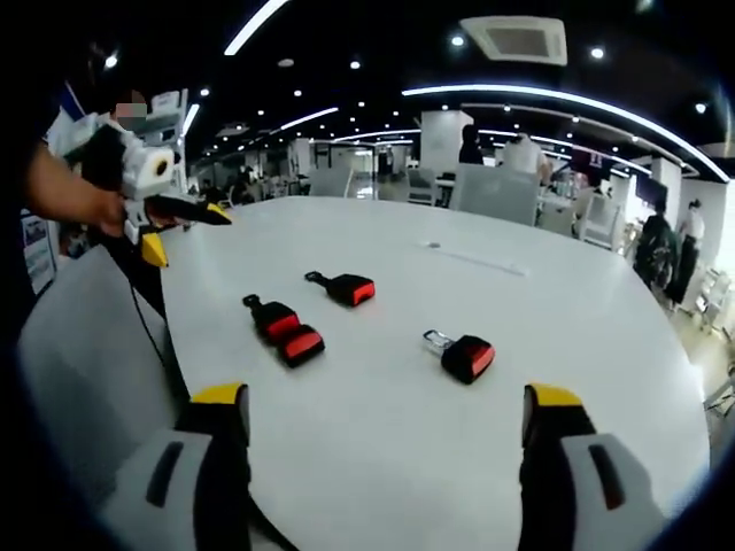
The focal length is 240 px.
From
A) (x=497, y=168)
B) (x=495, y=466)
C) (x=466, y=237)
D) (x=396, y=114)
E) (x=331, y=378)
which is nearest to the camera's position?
(x=495, y=466)

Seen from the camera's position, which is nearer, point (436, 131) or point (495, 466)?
point (495, 466)

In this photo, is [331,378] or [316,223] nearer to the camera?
[331,378]

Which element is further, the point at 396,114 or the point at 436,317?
the point at 396,114

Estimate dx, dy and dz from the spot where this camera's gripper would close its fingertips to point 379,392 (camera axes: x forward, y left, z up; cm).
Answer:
(10.0, 0.0, -4.8)

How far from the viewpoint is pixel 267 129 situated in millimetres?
5321

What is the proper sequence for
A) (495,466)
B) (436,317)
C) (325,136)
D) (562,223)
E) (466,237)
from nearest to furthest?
(495,466), (436,317), (466,237), (562,223), (325,136)

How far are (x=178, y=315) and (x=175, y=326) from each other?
0.126 feet

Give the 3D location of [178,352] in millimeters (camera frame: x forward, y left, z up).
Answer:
(249, 280, -101)

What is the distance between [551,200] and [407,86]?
3.642 m

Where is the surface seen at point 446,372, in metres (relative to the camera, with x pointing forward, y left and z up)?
(0.246, -0.077, -0.099)

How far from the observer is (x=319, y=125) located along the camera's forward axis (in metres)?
5.790

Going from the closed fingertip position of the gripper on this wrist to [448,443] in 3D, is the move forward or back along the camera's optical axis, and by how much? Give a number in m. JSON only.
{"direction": "forward", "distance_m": 0.043}

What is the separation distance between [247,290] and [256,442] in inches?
12.20

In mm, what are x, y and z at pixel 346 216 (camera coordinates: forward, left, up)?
(970, 122, 271)

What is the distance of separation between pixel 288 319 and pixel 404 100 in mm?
5887

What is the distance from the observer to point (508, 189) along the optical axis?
3.175ft

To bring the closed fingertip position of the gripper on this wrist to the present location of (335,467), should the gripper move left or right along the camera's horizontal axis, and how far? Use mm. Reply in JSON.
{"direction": "left", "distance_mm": 36}

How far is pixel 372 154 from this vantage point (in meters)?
5.891

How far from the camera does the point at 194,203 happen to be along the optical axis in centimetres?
25.6

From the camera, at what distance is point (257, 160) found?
562.8 cm

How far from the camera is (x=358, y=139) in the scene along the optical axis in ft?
19.590

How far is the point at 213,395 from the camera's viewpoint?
0.264ft

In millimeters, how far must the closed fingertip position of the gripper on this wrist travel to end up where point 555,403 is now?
90

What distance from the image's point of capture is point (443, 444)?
16.8cm

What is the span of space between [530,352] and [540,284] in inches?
9.44

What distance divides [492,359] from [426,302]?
15.3cm
